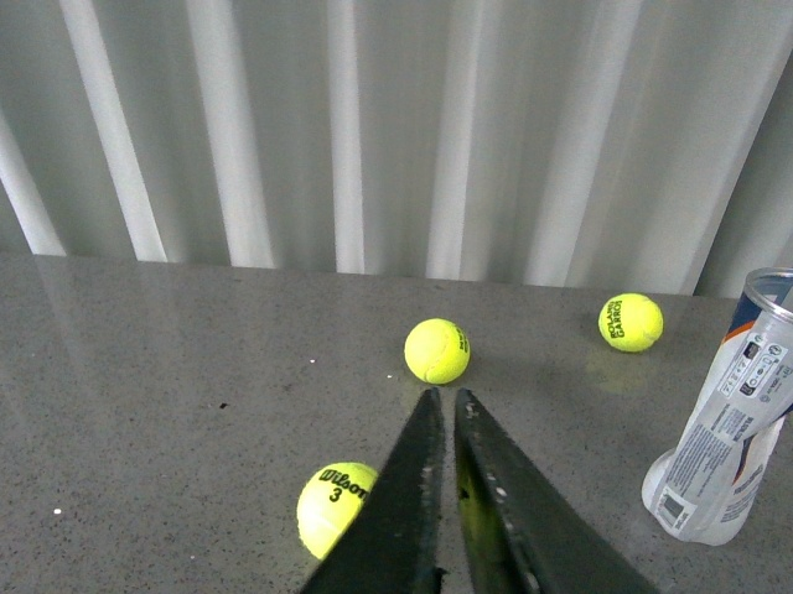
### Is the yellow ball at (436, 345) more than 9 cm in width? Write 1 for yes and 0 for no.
0

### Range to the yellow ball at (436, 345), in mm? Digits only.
493

